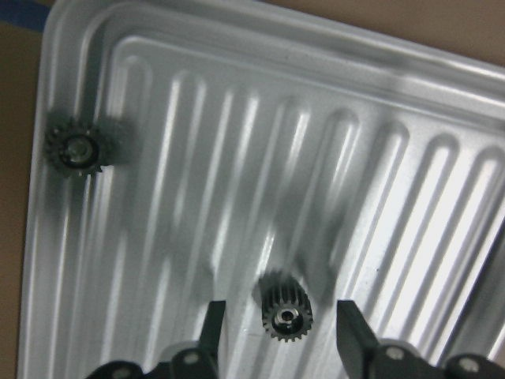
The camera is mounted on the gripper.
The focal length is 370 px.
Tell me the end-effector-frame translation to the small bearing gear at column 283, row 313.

Right: 0.001 m / up: 0.005 m / back: 0.002 m

